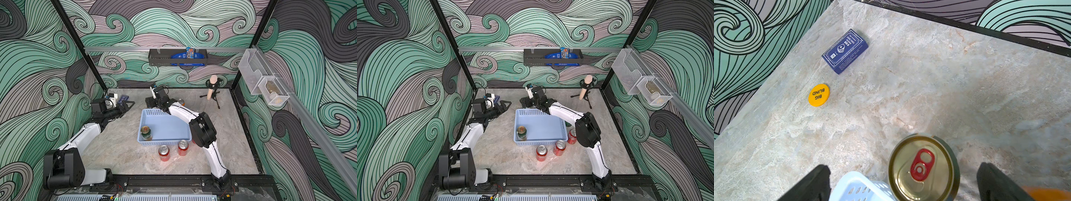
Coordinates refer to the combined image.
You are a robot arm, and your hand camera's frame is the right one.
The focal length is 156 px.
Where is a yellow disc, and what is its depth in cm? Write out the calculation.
Position in the image: (819, 94)
Opposite edges: (812, 105), (826, 85)
Span in the image = sqrt((826 - 812)^2 + (105 - 85)^2) = 24 px
Physical span ≈ 5.2 cm
Depth = focal length * physical span / span in the image = 156 * 5.2 / 24 = 33.8 cm
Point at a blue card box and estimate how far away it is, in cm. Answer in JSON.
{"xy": [844, 51], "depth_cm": 35.7}
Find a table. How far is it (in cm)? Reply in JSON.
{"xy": [916, 78], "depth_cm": 30.3}
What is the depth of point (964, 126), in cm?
24.2
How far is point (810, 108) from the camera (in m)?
0.334
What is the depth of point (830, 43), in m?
0.421
